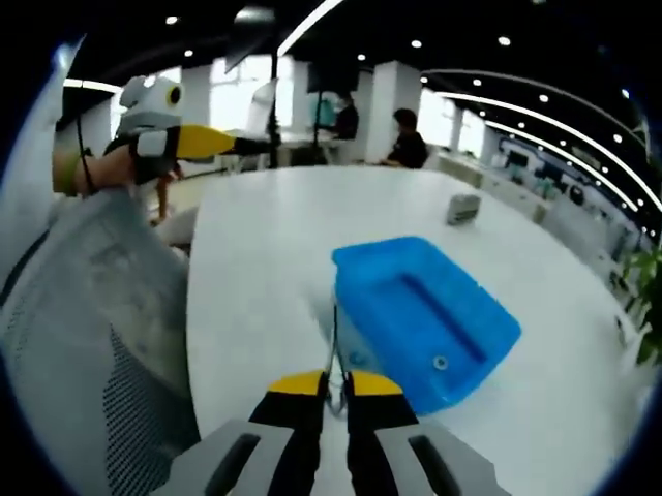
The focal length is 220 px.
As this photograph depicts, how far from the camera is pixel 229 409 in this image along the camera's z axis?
125mm

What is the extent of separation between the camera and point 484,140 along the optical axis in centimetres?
431.0

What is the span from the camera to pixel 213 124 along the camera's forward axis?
9.281 feet

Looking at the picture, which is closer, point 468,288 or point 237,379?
point 237,379

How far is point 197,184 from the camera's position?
2973mm

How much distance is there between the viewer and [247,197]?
46.7 cm

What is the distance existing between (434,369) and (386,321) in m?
0.075

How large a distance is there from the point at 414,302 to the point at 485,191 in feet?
8.744

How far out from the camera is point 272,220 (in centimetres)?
37.4

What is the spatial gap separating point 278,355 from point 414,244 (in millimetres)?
193

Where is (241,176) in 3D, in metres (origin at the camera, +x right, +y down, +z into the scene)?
(-0.303, -0.289, 0.632)

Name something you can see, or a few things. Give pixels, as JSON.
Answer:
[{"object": "tweezers", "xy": [333, 346]}]

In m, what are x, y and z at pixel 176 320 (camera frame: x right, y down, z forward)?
(-0.174, 0.063, 0.191)

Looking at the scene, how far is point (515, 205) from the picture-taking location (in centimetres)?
171.2

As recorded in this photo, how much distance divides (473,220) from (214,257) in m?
0.588

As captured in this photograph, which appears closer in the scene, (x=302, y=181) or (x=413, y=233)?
(x=413, y=233)

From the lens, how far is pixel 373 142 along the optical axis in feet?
12.046
